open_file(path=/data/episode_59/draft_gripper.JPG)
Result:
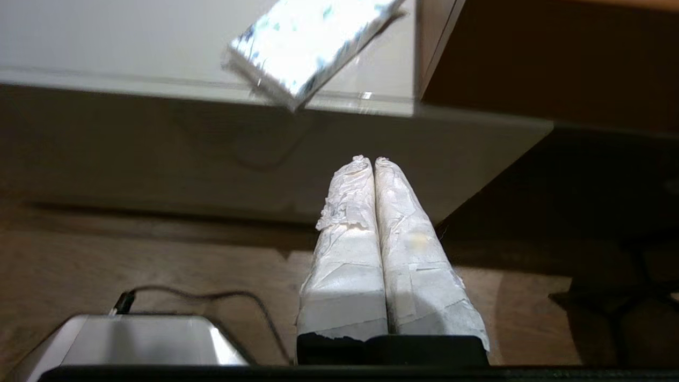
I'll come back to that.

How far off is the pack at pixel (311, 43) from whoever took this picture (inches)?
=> Roughly 14.4 in.
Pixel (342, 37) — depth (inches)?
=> Roughly 14.8 in.
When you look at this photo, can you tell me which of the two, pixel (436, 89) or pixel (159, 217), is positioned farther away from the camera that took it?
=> Pixel (159, 217).
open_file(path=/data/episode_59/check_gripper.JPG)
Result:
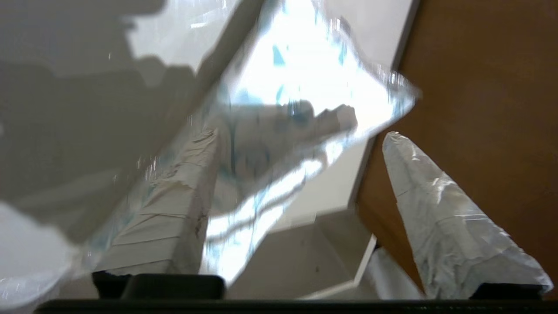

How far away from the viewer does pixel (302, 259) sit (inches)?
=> Roughly 21.3 in.
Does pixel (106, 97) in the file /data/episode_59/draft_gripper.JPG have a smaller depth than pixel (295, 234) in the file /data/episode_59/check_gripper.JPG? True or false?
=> True.
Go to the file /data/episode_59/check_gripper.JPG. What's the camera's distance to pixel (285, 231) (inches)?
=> Roughly 23.1 in.
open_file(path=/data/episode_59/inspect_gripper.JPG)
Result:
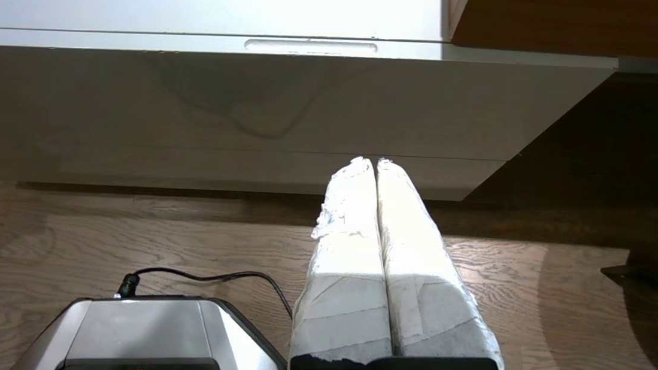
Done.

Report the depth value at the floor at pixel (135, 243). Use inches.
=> Roughly 36.5 in.
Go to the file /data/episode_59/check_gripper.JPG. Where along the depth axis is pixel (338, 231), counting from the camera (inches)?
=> Roughly 21.3 in.
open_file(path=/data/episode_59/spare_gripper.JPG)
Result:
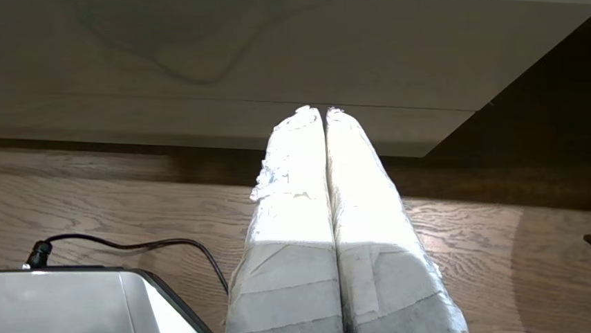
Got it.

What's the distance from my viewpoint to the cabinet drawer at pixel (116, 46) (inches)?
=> Roughly 17.9 in.
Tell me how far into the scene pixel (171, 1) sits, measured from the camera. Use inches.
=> Roughly 14.7 in.
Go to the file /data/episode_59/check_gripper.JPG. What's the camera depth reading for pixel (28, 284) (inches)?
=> Roughly 14.0 in.
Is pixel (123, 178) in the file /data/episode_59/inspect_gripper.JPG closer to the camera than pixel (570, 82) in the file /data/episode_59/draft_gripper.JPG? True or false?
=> False.
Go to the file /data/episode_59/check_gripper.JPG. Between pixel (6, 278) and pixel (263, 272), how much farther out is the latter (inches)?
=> Roughly 6.7 in.
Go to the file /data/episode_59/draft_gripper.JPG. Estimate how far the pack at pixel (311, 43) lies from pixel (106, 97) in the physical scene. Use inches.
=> Roughly 9.5 in.
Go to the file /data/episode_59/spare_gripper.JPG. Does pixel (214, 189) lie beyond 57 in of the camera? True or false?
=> False.
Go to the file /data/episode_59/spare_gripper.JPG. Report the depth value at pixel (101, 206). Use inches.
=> Roughly 35.7 in.
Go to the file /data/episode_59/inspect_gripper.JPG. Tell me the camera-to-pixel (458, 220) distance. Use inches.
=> Roughly 35.6 in.
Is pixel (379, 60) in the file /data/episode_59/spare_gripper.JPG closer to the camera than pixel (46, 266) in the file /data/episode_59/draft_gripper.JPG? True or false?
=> True.
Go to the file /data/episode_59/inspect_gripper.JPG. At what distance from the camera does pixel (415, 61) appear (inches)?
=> Roughly 14.1 in.
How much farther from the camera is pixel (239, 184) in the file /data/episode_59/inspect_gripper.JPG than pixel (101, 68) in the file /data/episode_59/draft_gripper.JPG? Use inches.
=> 16.4 in.
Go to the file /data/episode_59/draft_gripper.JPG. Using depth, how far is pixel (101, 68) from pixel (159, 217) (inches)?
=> Roughly 24.7 in.
